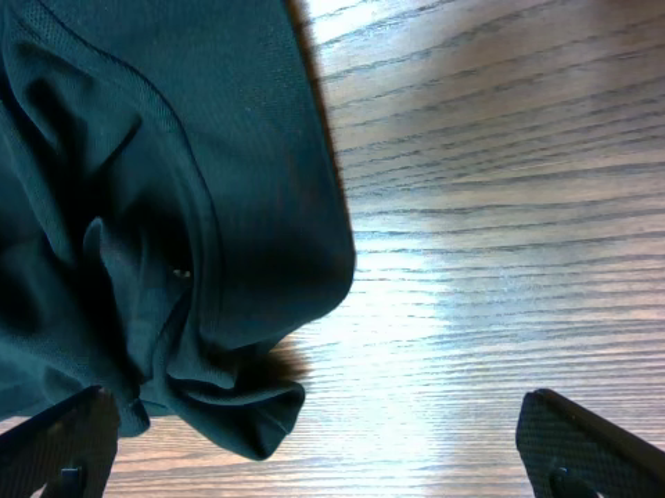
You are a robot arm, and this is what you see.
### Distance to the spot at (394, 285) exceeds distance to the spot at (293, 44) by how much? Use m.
~0.046 m.

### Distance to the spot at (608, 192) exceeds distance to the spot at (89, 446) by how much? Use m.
~0.077 m.

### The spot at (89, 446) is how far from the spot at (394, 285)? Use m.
~0.137 m.

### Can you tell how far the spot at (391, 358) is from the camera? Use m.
~0.219 m.

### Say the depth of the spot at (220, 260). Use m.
~0.191 m.

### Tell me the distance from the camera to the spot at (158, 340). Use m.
~0.199 m.

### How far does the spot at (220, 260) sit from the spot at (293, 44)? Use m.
~0.091 m.

